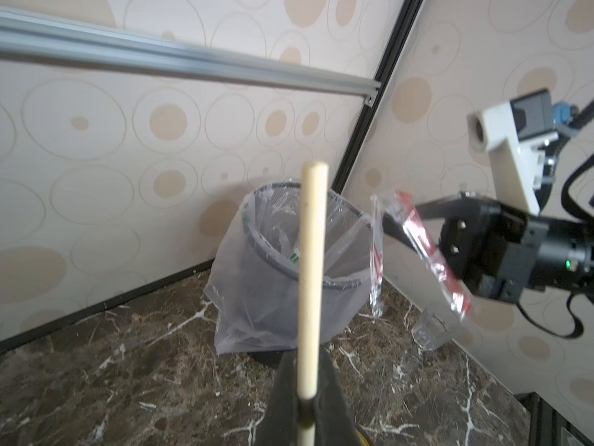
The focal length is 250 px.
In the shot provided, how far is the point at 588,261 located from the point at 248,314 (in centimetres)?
35.3

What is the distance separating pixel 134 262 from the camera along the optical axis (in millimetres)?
522

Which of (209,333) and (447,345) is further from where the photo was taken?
(447,345)

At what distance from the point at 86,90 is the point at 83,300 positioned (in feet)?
1.208

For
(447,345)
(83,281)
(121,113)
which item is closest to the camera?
(121,113)

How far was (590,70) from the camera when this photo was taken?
16.82 inches

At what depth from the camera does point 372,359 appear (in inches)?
21.84

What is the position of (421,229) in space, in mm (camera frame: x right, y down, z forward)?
(110, 5, 217)

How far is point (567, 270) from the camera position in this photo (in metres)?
0.185

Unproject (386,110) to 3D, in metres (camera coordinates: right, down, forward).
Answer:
(0.257, -0.302, 0.706)

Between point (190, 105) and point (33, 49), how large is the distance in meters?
0.184

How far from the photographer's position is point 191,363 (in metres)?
0.456

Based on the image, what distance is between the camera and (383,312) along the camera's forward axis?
66.4 cm

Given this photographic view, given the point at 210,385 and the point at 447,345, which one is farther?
the point at 447,345

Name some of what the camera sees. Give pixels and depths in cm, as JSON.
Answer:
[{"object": "bin", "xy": [257, 271], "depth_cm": 32.9}, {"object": "packaging", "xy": [428, 247], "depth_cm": 21.3}, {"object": "liner bag", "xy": [229, 308], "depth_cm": 37.0}]

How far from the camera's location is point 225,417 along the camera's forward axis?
41.1cm

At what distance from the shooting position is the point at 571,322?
527 millimetres

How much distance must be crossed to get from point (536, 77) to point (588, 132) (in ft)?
0.445
